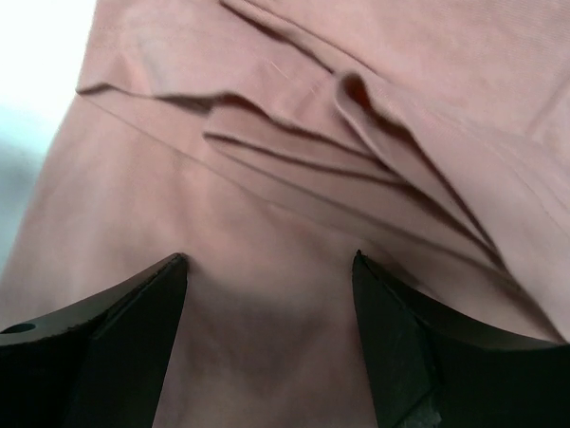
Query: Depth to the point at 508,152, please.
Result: 12.0 cm
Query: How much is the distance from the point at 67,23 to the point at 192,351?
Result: 15.8 cm
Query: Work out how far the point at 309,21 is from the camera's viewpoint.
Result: 13.3 cm
